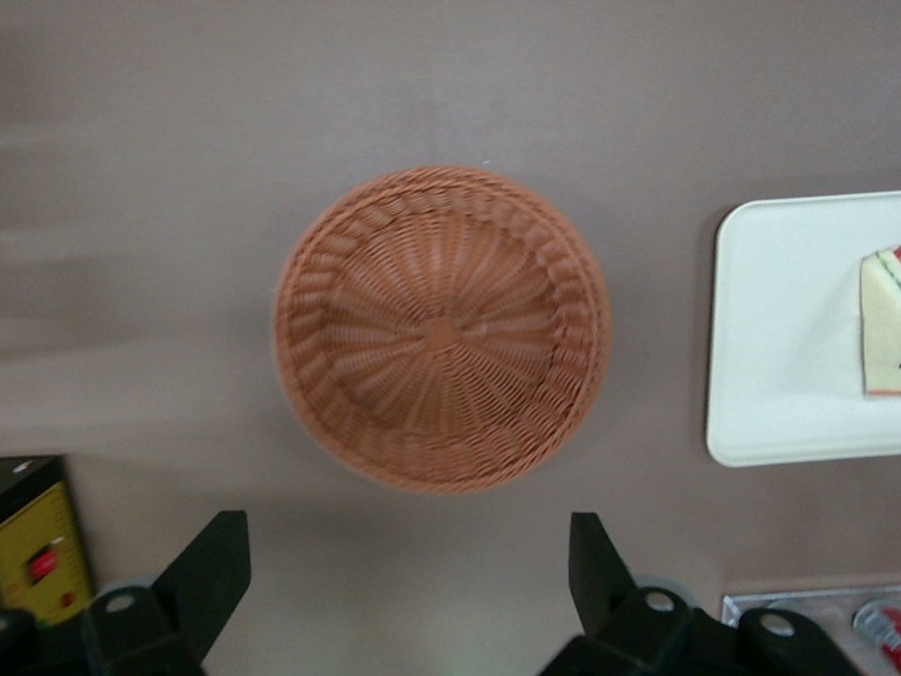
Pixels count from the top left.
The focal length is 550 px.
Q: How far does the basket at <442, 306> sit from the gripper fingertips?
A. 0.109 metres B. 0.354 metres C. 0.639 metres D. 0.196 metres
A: B.
